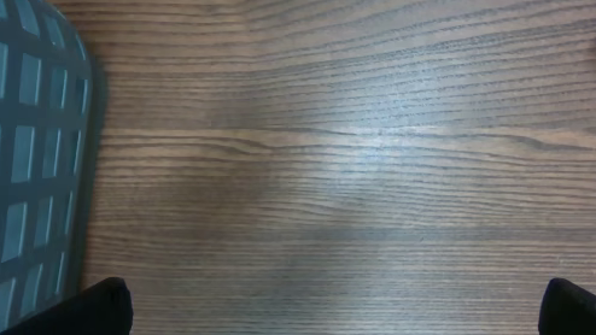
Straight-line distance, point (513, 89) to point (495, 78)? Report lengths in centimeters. 1.6 centimeters or so.
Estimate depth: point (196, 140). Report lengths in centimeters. Point (196, 140) sits about 28.7 centimeters away.
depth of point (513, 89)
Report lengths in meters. Somewhere near 0.272 meters.
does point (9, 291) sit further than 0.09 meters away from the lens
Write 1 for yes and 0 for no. 1
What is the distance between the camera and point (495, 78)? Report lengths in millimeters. 272 millimeters or so.
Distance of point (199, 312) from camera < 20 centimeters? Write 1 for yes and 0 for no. 0
